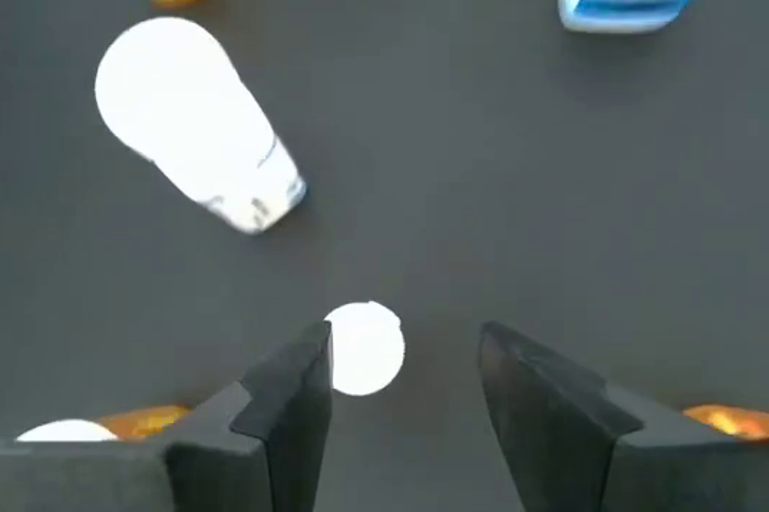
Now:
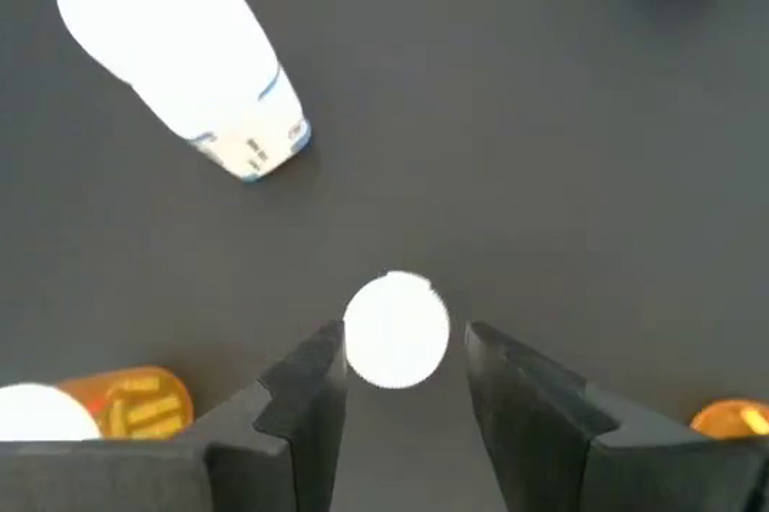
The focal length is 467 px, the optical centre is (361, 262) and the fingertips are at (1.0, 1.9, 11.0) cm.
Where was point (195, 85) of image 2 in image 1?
[206, 159]
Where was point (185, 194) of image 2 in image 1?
[196, 248]
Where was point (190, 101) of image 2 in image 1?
[202, 170]
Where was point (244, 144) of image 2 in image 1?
[250, 203]
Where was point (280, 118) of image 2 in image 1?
[278, 179]
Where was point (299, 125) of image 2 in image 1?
[295, 183]
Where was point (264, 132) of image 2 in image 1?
[264, 192]
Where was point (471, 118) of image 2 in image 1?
[447, 167]
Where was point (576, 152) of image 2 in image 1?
[543, 190]
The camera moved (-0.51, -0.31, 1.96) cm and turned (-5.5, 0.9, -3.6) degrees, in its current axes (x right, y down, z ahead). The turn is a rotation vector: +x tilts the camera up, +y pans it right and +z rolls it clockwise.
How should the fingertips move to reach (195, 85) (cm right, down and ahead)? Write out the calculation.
Match in image 1: (206, 159)
Lens distortion: small
With the camera's turn undone = (206, 159) rotated by (5.5, -0.9, 3.6) degrees = (202, 100)
Parallax in y = 100 − 85 = 15 px
Pixels from centre = 100 − 262 = -162 px
Depth = (focal length × move down − pixels from centre × move ahead) / parallax = (467 × (-0.31) − (-162) × 1.96) / 15 = (-144.77 − (-317.52)) / 15 = 172.75 / 15 = 11.5 cm
Right of the camera = (x − centre x) × depth / focal length = (195 − 361) × 11.5 / 467 = -4.1 cm
Down from the camera = (y − centre y) × depth / focal length = (85 − 262) × 11.5 / 467 = -4.4 cm
From the fingertips = (right, down, depth) − fingertips = (-4.1, -4.4, 11.5) − (1.0, 1.9, 11.0) = (-5.1, -6.3, 0.5) cm
Is that point where the fingertips would close? no
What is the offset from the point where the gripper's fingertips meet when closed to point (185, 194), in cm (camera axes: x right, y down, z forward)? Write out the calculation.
Match in image 1: (196, 248)
Lens distortion: small
With the camera's turn undone = (196, 248) rotated by (5.5, -0.9, 3.6) degrees = (189, 192)
Parallax in x = 189 − 185 = 4 px, too small to triangulate
Depth ≈ 19.2 cm
Right of the camera = (x − centre x) × depth / focal length = (185 − 361) × 19.2 / 467 = -7.2 cm
Down from the camera = (y − centre y) × depth / focal length = (194 − 262) × 19.2 / 467 = -2.8 cm
From the fingertips = (right, down, depth) − fingertips = (-7.2, -2.8, 19.2) − (1.0, 1.9, 11.0) = (-8.2, -4.7, 8.2) cm
Is that point where the fingertips would close? no
